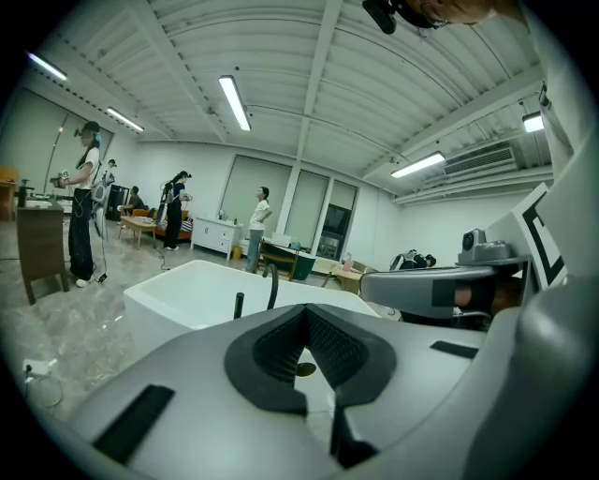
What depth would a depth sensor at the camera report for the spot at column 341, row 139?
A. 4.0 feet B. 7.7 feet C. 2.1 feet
B
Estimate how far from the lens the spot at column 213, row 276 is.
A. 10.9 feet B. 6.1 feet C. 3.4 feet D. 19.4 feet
C
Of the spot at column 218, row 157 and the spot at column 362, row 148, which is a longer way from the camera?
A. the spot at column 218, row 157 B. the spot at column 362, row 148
A
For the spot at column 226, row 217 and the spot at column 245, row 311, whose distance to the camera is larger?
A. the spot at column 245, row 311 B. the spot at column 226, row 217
B
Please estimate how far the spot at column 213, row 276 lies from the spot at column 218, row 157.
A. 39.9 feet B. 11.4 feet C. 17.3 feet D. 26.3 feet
B
